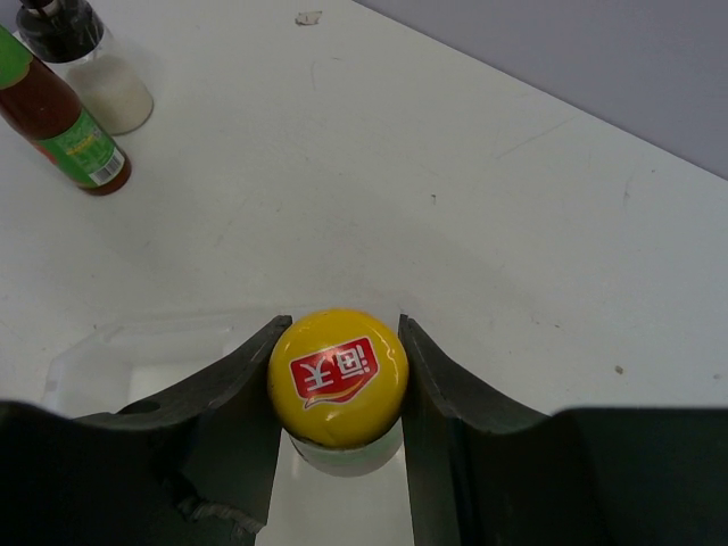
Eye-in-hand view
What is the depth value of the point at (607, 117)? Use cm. Looks like 42.8 centimeters.
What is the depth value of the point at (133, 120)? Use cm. Looks like 43.2 centimeters.
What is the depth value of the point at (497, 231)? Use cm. Looks like 39.0 centimeters.
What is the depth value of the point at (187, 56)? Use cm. Looks like 47.8 centimeters.
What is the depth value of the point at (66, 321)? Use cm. Looks like 36.9 centimeters.
